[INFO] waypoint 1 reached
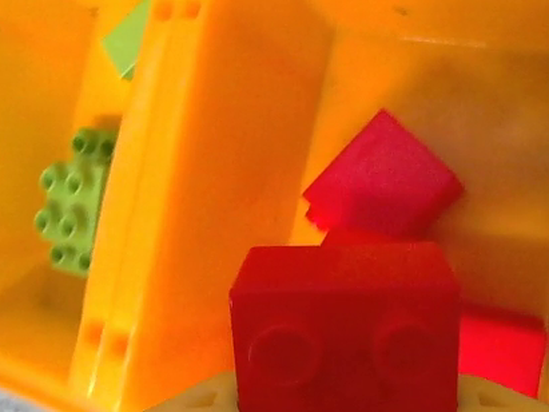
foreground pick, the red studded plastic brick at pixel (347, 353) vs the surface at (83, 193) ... The red studded plastic brick at pixel (347, 353).
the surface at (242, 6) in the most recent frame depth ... 15.0 centimeters.
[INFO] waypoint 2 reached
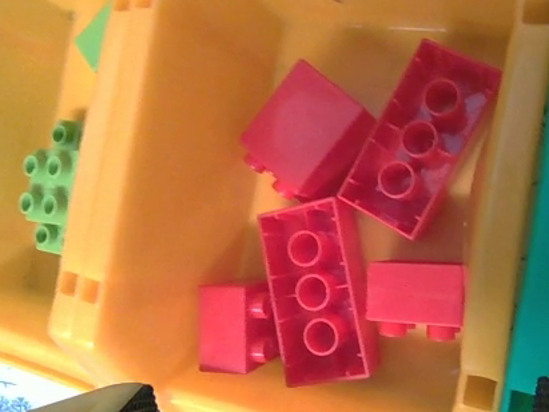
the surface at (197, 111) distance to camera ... 18.6 centimeters.
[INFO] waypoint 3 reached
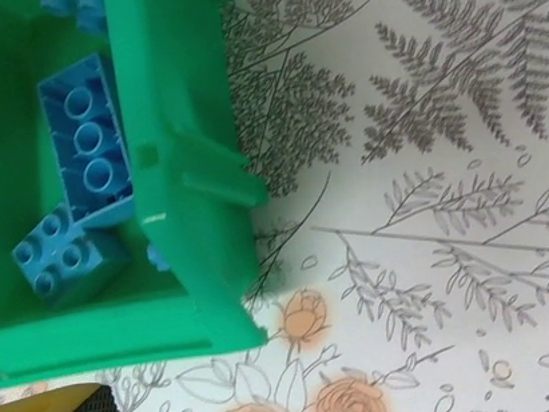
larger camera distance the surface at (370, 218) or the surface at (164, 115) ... The surface at (370, 218).
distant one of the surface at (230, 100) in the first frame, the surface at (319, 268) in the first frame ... The surface at (230, 100) in the first frame.
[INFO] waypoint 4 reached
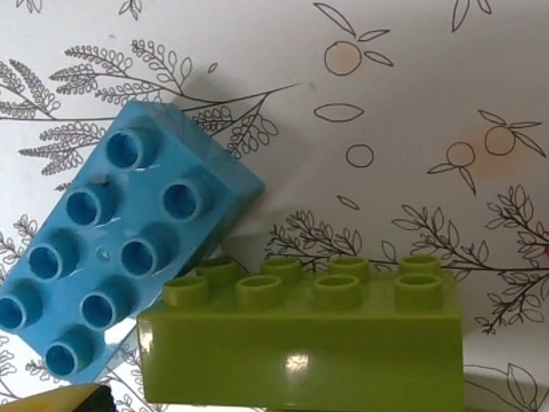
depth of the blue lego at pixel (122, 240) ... 12.1 centimeters.
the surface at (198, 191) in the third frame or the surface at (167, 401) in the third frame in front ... The surface at (198, 191) in the third frame.
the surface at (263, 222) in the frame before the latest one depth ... 21.0 centimeters.
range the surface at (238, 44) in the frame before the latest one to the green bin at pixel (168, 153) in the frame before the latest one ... 10.1 centimeters.
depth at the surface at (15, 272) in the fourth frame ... 13.0 centimeters.
